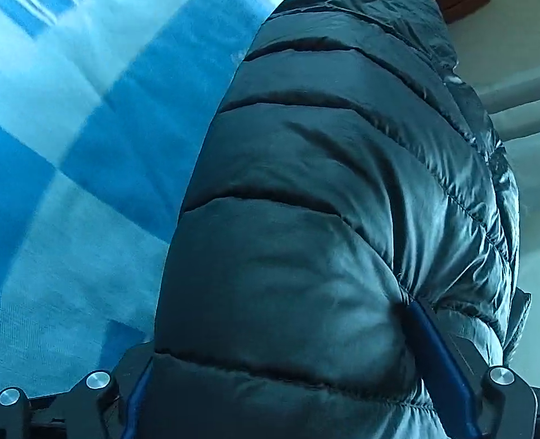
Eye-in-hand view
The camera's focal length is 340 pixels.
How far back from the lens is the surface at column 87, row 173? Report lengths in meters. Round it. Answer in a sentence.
I'd say 0.12 m.

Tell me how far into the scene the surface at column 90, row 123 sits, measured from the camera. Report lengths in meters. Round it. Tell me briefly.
Close to 0.12 m.

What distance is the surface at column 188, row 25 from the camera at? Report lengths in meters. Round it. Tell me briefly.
Roughly 0.18 m.

